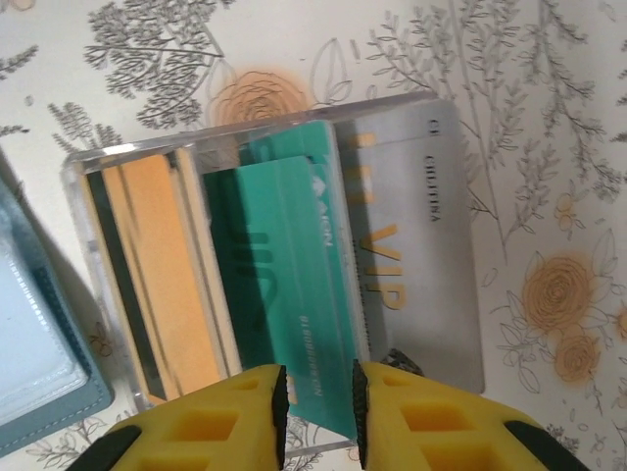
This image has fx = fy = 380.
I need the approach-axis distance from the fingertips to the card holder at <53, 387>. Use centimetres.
3.3
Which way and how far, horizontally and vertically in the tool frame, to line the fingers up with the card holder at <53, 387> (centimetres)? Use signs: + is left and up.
9.7, -3.6
